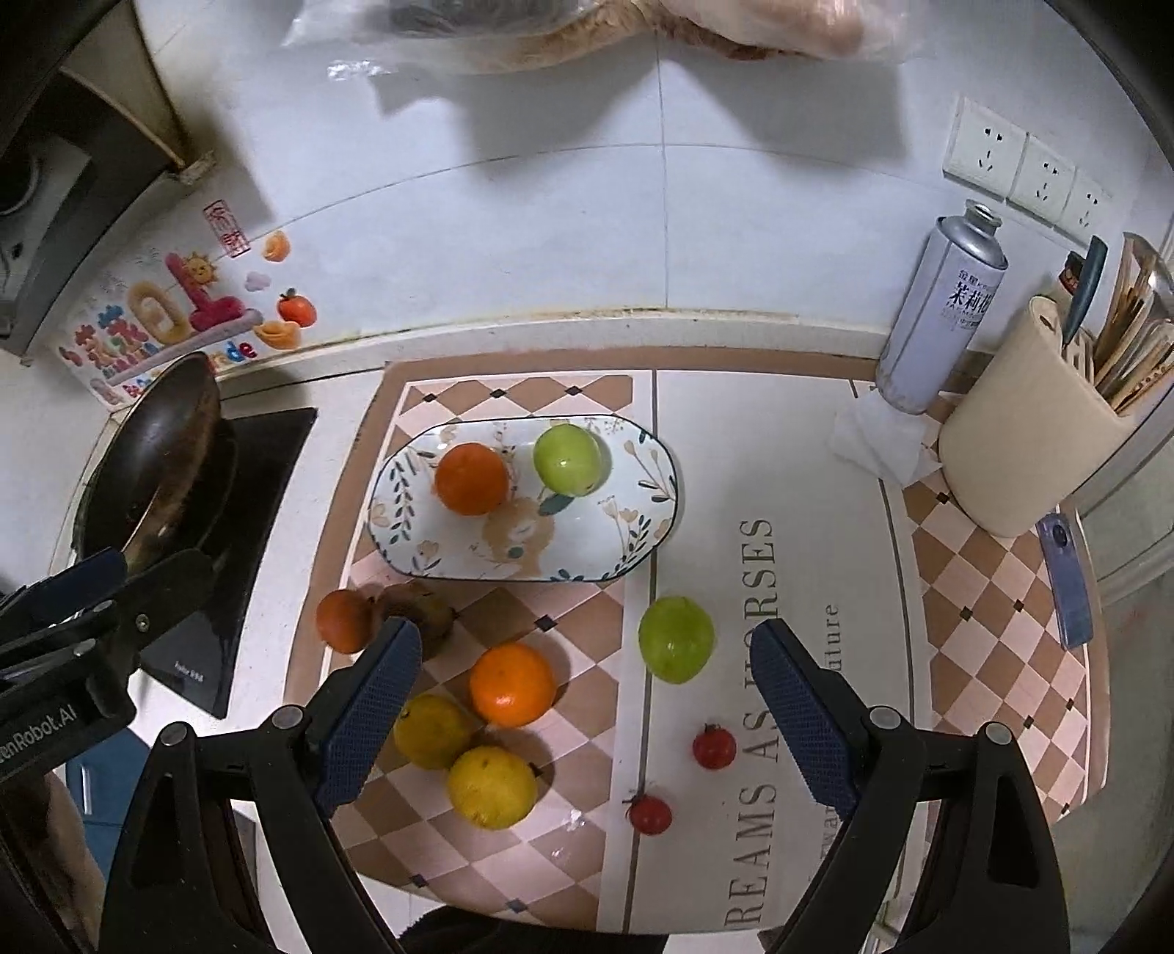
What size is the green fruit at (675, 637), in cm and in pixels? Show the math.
Real span ≈ 5.6 cm
Edge pixels: (649, 670), (700, 607)
Span in the image = √((700 − 649)² + (670 − 607)²) = 81 px
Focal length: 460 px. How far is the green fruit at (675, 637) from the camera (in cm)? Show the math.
Distance = focal length × real span ÷ span in the image = 460 × 5.6 ÷ 81 = 31.8 cm
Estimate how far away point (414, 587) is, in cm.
34.0
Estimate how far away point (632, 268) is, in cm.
40.6
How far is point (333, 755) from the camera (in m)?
0.065
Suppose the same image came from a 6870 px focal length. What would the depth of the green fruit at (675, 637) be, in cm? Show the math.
Distance = focal length × real span ÷ span in the image = 6870 × 5.6 ÷ 81 = 475.0 cm
